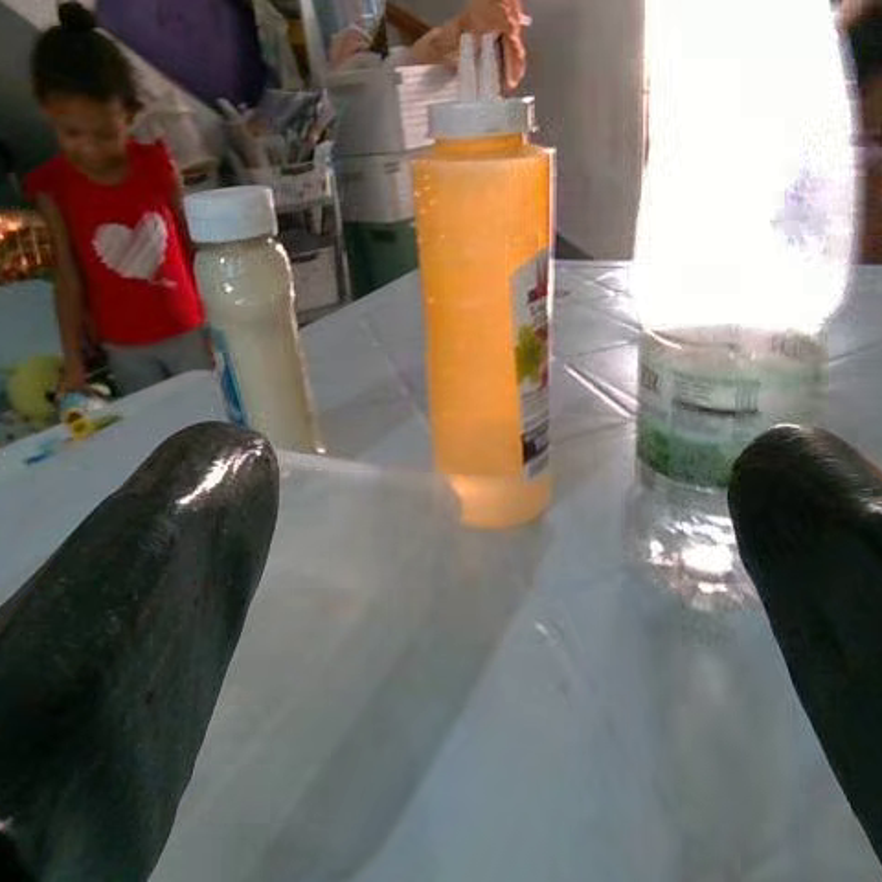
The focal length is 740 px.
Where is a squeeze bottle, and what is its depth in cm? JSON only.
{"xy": [484, 304], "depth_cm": 26.8}
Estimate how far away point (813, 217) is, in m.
0.188
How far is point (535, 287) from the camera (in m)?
0.275
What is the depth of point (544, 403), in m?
0.296
